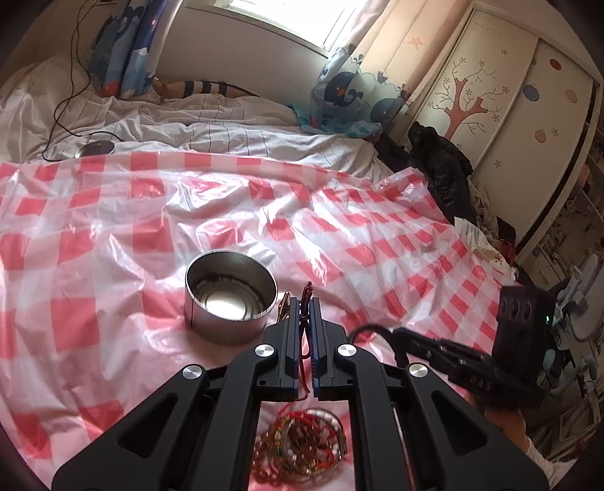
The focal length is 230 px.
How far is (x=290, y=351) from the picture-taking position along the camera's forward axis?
8.1cm

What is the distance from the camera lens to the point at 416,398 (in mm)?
52

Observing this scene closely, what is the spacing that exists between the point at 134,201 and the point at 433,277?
60.2cm

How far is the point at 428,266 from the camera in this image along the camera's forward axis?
519 millimetres

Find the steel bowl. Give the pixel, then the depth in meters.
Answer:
(230, 298), 0.262 meters

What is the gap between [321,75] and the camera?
2.639 ft

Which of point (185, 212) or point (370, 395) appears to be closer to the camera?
point (370, 395)

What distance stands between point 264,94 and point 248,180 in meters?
0.71

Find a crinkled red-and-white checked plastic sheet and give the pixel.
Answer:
(113, 246)

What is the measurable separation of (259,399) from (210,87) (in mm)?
1000

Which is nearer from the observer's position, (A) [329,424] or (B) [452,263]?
(A) [329,424]

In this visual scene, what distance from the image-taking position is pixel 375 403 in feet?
0.17

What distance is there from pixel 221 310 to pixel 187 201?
189 mm

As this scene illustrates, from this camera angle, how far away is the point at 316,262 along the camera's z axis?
361mm

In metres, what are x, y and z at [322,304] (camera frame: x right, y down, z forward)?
(0.030, 0.079, 0.310)

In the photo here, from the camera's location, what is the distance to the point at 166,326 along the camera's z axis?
20.0 cm

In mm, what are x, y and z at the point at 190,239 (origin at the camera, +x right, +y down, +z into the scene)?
(-152, -10, 300)

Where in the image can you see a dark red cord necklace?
(302, 351)

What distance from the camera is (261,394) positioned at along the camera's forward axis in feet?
0.21

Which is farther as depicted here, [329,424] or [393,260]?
[393,260]
